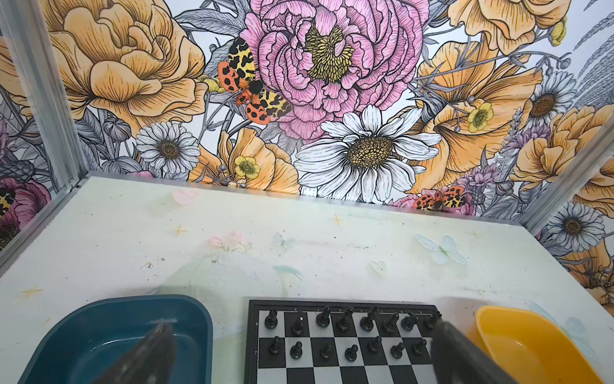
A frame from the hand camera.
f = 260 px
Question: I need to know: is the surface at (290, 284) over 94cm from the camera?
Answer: no

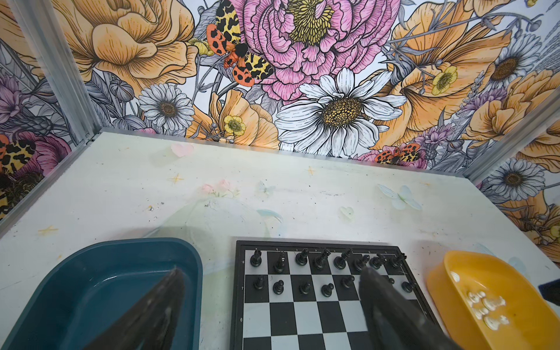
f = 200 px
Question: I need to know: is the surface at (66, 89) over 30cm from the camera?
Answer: yes

